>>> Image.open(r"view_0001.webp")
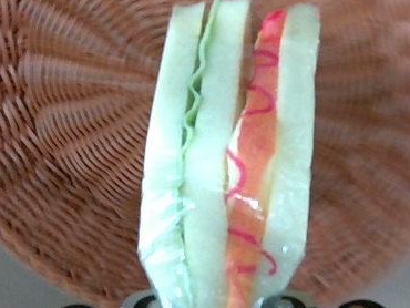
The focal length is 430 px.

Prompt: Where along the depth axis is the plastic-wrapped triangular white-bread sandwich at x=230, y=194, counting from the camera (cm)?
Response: ~11.2 centimetres.

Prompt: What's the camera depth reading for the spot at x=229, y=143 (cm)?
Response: ~11.4 centimetres.

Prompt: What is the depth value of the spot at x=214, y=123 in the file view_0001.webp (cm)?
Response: ~11.6 centimetres.

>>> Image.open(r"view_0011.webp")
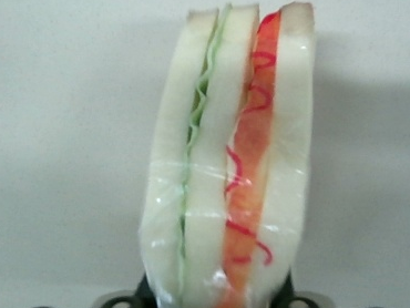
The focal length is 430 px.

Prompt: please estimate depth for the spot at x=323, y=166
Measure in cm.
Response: ~21.4 centimetres.

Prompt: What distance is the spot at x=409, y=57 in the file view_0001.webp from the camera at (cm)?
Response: ~21.1 centimetres.

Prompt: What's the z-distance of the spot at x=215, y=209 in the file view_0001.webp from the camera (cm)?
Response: ~11.2 centimetres.

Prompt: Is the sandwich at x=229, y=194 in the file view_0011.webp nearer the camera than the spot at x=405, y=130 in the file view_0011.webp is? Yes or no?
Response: Yes.

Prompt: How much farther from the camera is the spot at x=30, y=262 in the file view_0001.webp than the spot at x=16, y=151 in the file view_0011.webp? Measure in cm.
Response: 4.4 centimetres.

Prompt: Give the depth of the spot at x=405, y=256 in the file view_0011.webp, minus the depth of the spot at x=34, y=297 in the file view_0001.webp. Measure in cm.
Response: -13.7 centimetres.

